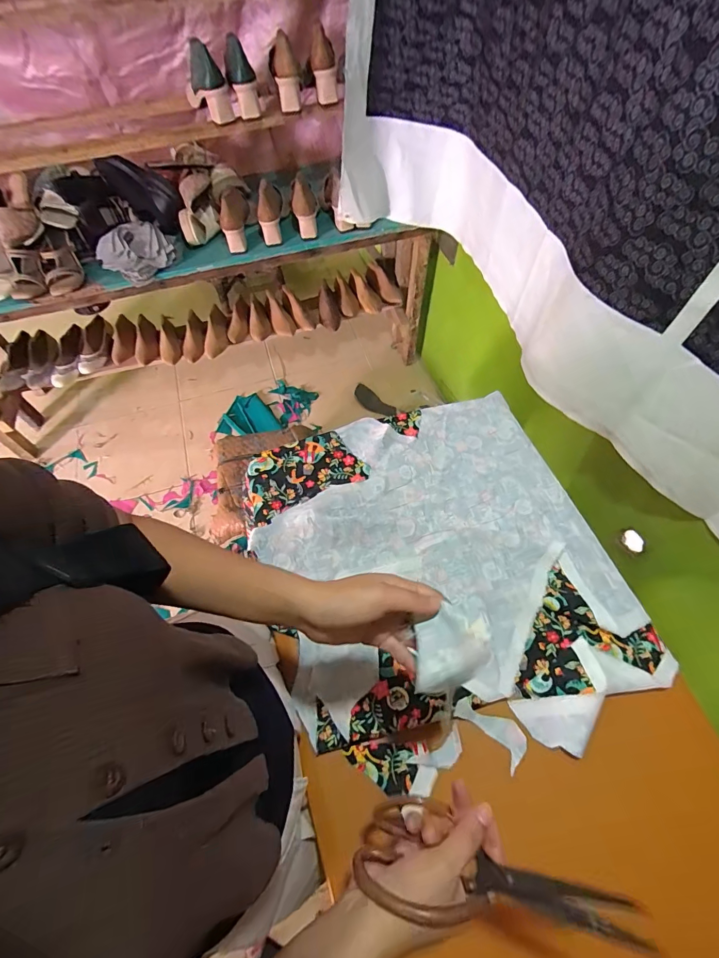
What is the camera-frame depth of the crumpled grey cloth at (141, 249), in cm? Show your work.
Edge pixels: (104, 268), (154, 225)
True span parallel to the image plane ≈ 18.2 cm
Apparent span = sqrt((154 - 104)^2 + (268 - 225)^2) = 66 px
Focal length ≈ 400 px
Distance = focal length * true span / apparent span = 400 * 18.2 / 66 = 110.3 cm
